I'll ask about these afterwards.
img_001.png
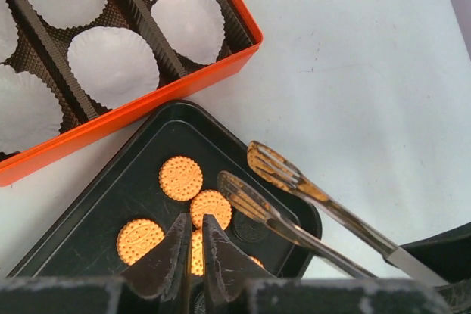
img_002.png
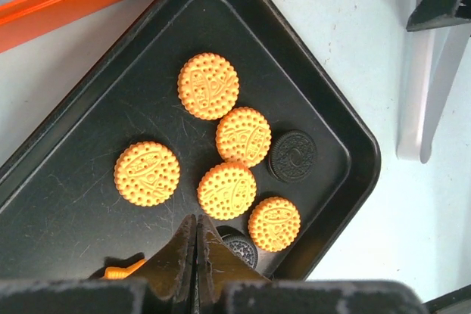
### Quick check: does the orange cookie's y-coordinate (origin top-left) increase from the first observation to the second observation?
No

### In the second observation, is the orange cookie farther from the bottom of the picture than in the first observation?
Yes

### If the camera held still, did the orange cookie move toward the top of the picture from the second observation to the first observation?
No

